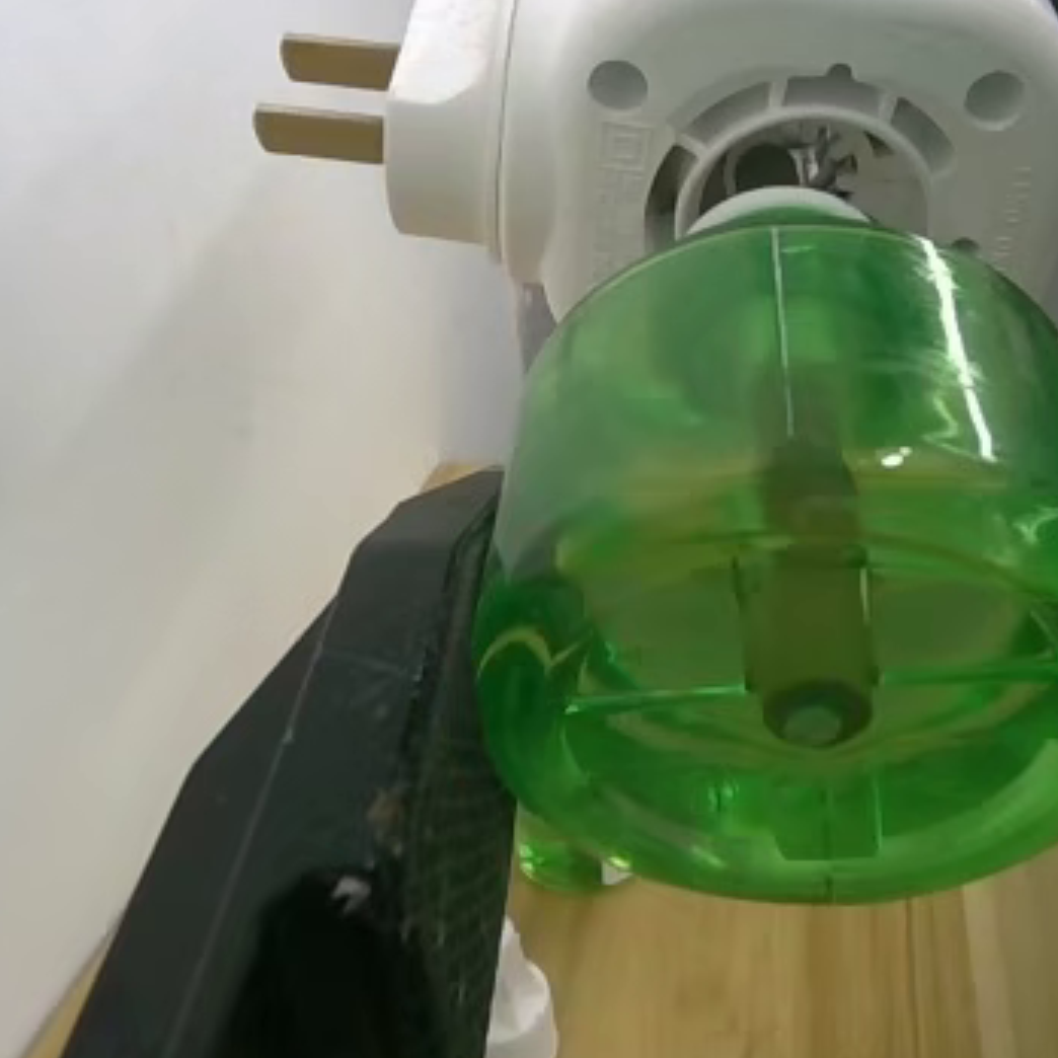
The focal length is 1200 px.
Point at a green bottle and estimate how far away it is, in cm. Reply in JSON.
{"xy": [828, 639], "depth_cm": 6.8}
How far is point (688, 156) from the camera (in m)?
0.114
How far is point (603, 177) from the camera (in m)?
0.114
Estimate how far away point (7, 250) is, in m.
0.285
